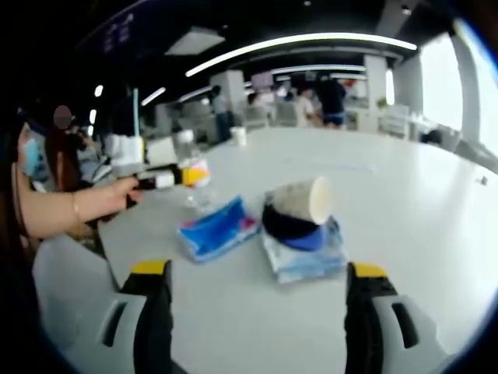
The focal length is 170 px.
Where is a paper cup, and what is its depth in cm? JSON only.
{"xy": [305, 200], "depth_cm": 21.6}
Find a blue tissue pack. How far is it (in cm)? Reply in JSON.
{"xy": [210, 237], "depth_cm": 26.9}
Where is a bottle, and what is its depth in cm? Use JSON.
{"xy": [189, 155], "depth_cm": 29.4}
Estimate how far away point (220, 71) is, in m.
4.195
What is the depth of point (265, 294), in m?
0.182
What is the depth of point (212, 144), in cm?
381.1
